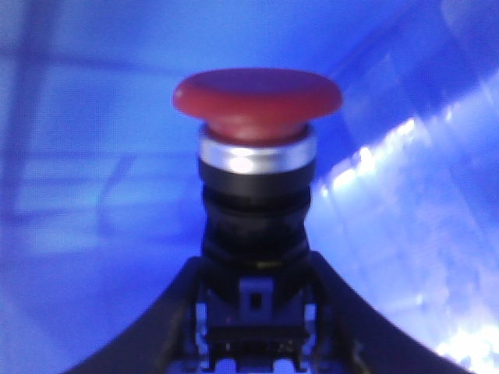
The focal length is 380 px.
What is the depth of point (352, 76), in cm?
18.0
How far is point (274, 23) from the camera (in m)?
0.14
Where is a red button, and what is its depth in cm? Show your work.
Location: (255, 107)
Edge pixels: (175, 106), (339, 106)
Size in the image = 339 − 175 = 164 px
Actual size ≈ 3.6 cm
Depth = focal length × actual size / size in the image = 380 × 3.6 / 164 = 8.3 cm
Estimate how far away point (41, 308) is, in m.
0.20
